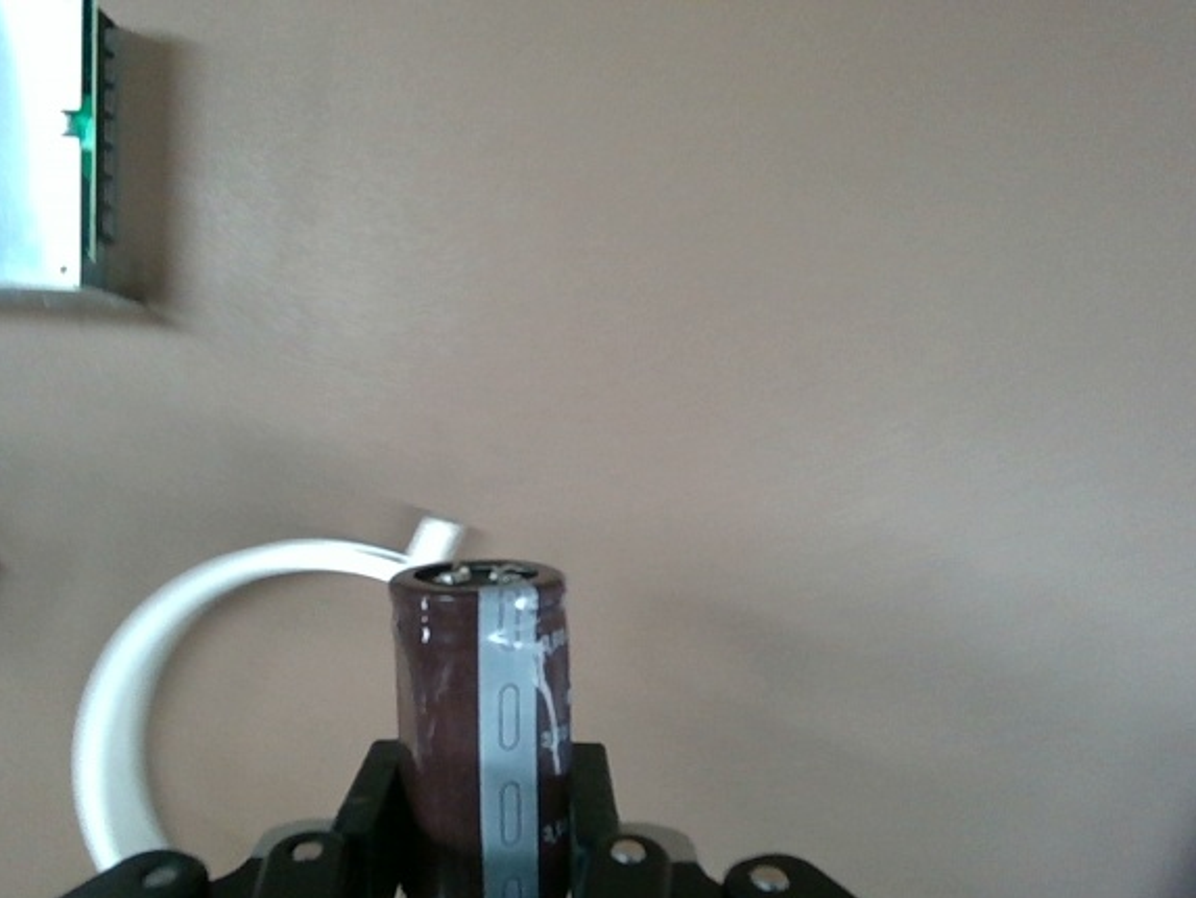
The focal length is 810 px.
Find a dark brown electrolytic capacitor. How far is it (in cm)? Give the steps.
Location: (481, 625)
Edge pixels: (404, 762), (571, 755)
Size in the image = √((571 - 404)² + (762 - 755)²) = 167 px
Physical size ≈ 2.8 cm
Distance = focal length × physical size / size in the image = 810 × 2.8 / 167 = 13.6 cm
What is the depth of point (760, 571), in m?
0.281
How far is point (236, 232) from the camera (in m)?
0.279
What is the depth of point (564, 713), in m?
0.134
